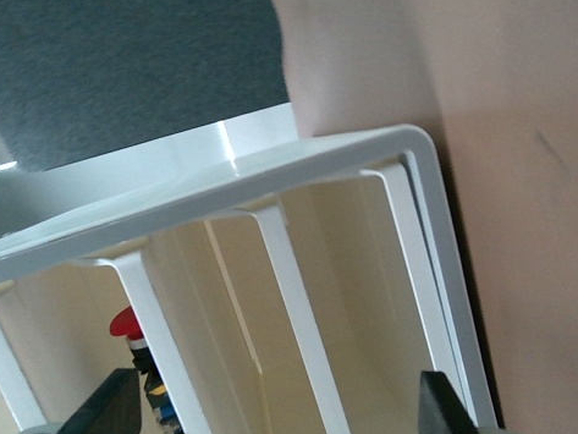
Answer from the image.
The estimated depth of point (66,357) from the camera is 25.6 cm.
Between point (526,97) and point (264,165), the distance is 12.1 cm.
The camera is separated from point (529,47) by 14.9 cm.
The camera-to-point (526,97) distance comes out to 15.9 cm.
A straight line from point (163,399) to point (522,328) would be 18.3 cm long.
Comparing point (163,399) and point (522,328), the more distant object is point (163,399).
